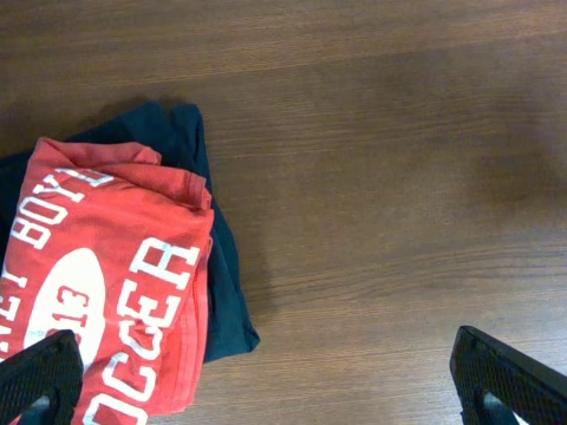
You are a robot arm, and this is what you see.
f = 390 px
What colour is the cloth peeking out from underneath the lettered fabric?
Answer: Dark navy blue
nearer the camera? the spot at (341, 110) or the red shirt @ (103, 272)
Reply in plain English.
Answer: The red shirt @ (103, 272) is nearer.
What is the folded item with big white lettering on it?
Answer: A shirt
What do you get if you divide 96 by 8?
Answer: Dividing 96 by 8 gives 12.
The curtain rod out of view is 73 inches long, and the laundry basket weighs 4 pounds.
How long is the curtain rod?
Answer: The curtain rod is 73 inches long.
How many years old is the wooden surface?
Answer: I can't tell the age of the wooden surface from a photo.
